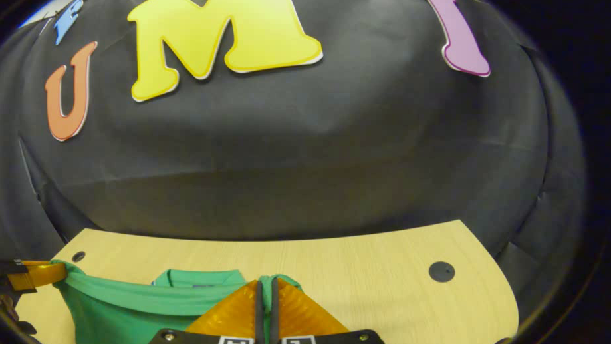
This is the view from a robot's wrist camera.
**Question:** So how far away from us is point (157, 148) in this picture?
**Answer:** Roughly 0.320 m.

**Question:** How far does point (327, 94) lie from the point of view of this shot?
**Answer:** Roughly 0.300 m.

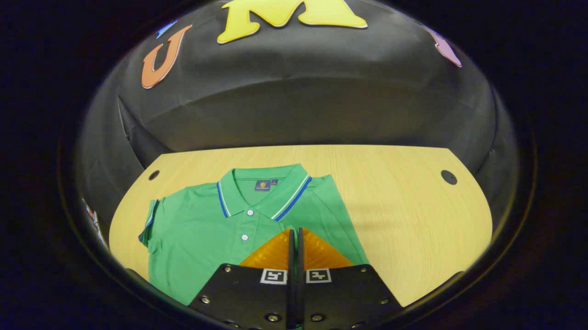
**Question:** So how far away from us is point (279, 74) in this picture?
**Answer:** Roughly 0.242 m.

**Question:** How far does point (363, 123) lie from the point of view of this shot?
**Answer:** Roughly 0.302 m.

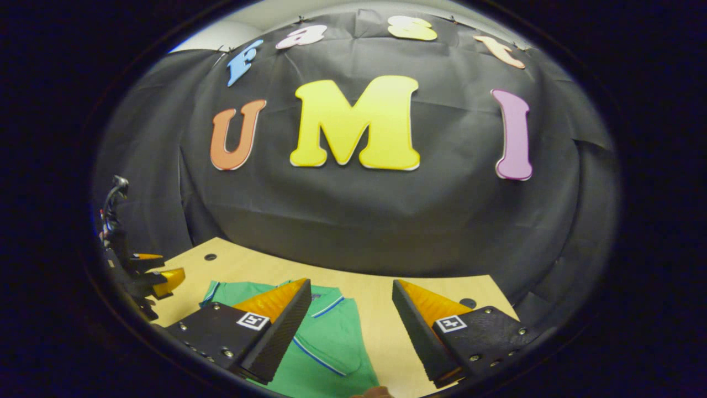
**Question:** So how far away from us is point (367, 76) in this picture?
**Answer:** Roughly 0.387 m.

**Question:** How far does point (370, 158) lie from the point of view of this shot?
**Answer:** Roughly 0.430 m.

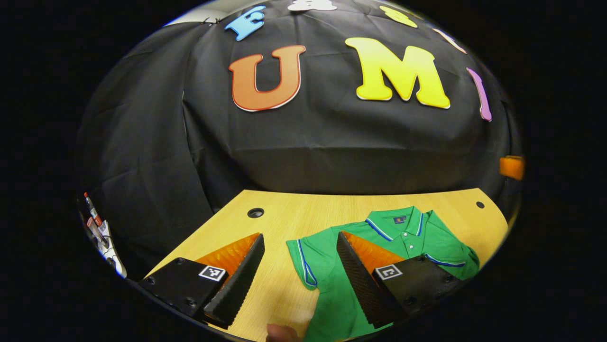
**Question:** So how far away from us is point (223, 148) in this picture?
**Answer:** Roughly 0.517 m.

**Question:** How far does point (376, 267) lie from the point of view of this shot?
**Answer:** Roughly 0.074 m.

